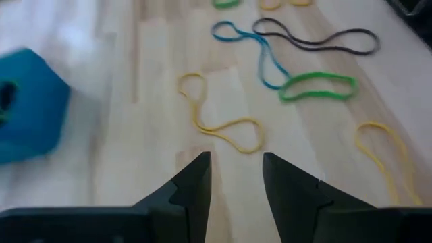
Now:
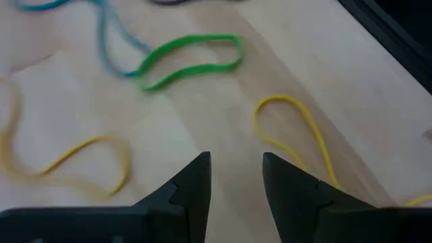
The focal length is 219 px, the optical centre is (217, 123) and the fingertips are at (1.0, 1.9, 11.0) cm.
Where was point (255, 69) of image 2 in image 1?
[363, 102]
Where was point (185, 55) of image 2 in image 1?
[313, 83]
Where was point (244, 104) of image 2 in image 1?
[349, 123]
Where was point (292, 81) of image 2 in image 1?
[390, 116]
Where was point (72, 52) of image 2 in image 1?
[241, 68]
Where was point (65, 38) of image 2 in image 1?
[238, 58]
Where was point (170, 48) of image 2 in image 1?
[304, 77]
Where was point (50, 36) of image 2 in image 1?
[230, 56]
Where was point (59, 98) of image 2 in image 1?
[229, 92]
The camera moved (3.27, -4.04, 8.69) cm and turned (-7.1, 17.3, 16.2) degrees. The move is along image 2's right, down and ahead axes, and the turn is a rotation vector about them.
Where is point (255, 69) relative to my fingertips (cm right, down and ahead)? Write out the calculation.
In image 1: (363, 102)
Lens distortion: small, but the parallax is too slight for a reliable depth
Depth ≈ 14.5 cm
Right of the camera = (x - centre x) × depth / focal length = (255 - 217) × 14.5 / 219 = 2.5 cm
Down from the camera = (y - centre y) × depth / focal length = (69 - 123) × 14.5 / 219 = -3.6 cm
From the fingertips = (right, down, depth) - fingertips = (2.5, -3.6, 14.5) - (1.0, 1.9, 11.0) = (1.5, -5.5, 3.5) cm
If I closed now, would that point be between the fingertips? no
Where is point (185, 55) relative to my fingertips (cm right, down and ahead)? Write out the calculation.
In image 1: (313, 83)
Lens distortion: small
Corrected for the turn = (313, 83) rotated by (7.1, -17.3, -16.2) degrees = (226, 43)
Disparity in x = 226 - 185 = 41 px
Pixels from centre = 226 - 217 = 9 px
Depth = (focal length × move right - pixels from centre × move ahead) / disparity = (219 × 3.27 - 9 × 8.69) / 41 = (716.13 - 78.21) / 41 = 637.92 / 41 = 15.6 cm
Right of the camera = (x - centre x) × depth / focal length = (185 - 217) × 15.6 / 219 = -2.3 cm
Down from the camera = (y - centre y) × depth / focal length = (55 - 123) × 15.6 / 219 = -4.8 cm
From the fingertips = (right, down, depth) - fingertips = (-2.3, -4.8, 15.6) - (1.0, 1.9, 11.0) = (-3.3, -6.7, 4.6) cm
If I closed now, would that point be between the fingertips? no
